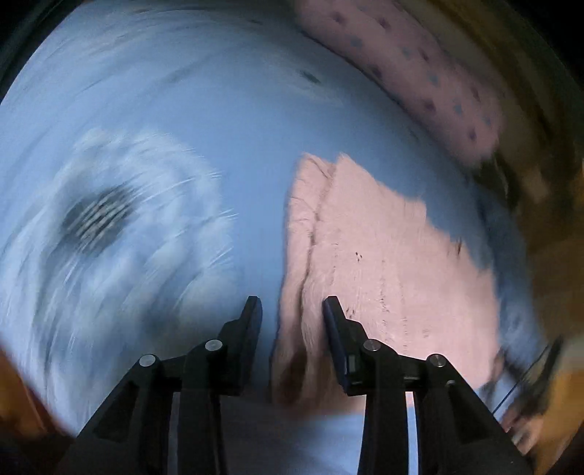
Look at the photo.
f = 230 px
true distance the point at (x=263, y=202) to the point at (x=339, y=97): 314 mm
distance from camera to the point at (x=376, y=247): 203 mm
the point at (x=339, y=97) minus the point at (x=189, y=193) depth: 200 mm
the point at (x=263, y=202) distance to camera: 172 mm
